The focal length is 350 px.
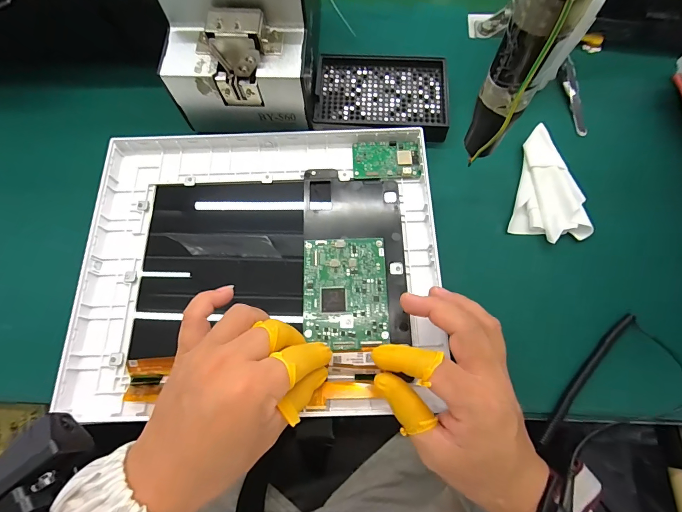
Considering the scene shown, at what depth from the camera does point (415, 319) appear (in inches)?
11.43

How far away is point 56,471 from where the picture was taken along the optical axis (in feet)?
0.647

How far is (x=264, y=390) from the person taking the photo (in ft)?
0.658

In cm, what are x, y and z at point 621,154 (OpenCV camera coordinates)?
(31.2, -11.3, 39.0)

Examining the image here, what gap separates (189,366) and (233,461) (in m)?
0.060

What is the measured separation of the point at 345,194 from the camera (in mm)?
328

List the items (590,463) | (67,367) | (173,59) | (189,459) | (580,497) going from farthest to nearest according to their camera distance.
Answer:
(590,463) → (173,59) → (67,367) → (580,497) → (189,459)

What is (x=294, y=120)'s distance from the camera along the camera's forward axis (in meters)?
0.347

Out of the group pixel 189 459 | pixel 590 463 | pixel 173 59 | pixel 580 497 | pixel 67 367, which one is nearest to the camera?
pixel 189 459

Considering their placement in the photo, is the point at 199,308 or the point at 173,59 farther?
the point at 173,59

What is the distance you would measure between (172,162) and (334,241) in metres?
0.185

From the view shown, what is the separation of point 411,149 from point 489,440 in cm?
25.3

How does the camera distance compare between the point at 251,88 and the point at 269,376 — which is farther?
the point at 251,88

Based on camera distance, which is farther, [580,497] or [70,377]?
[70,377]

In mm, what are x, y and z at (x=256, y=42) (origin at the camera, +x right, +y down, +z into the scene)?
(-69, -176, 290)

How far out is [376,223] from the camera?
320mm

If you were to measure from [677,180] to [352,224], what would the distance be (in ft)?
1.082

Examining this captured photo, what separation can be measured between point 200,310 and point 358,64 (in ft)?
1.026

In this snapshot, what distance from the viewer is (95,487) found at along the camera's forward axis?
0.630 feet

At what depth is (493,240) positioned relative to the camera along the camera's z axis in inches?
13.07

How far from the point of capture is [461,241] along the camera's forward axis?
335 millimetres

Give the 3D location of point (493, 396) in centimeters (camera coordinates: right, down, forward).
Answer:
(9.6, 8.8, 21.9)

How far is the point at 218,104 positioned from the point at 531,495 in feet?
1.298
